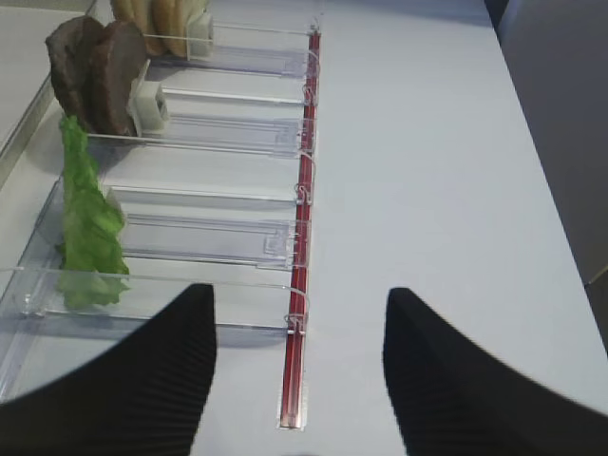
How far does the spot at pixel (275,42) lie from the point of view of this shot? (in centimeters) 48.6 cm
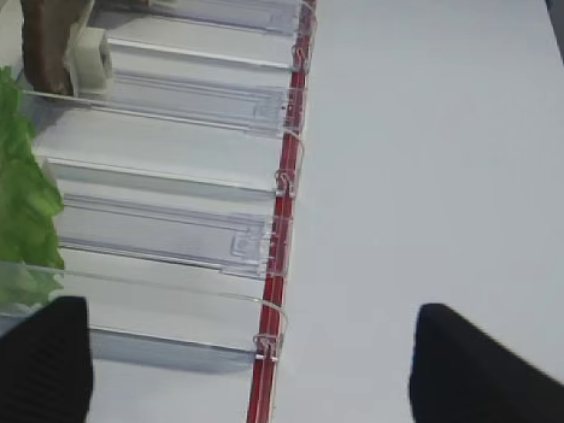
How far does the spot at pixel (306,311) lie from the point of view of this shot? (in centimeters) 31.7 cm
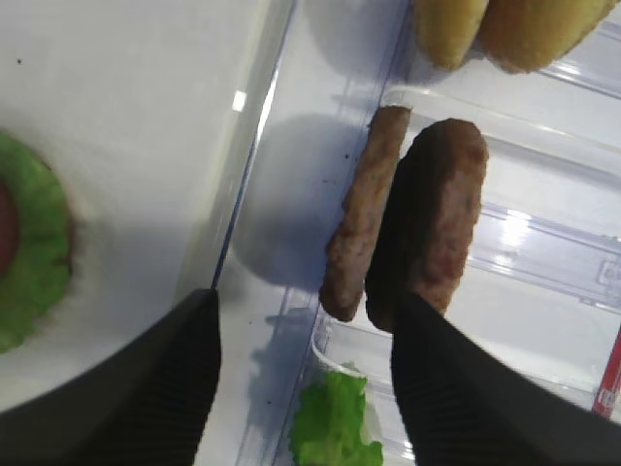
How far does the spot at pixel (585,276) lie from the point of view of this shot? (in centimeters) 26.1 cm
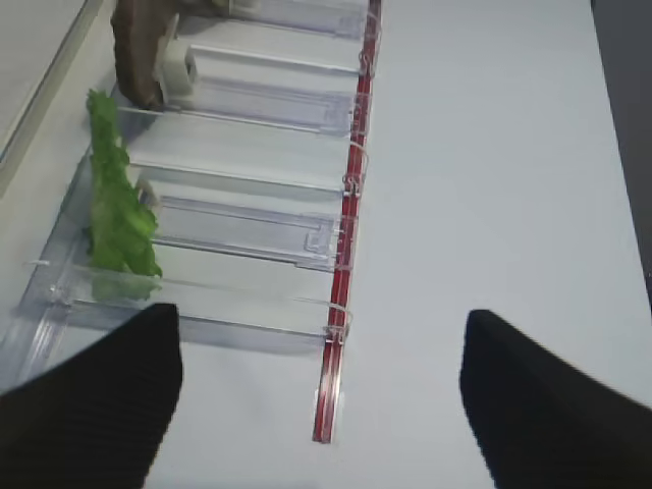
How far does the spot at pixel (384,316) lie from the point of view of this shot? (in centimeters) 31.1 cm
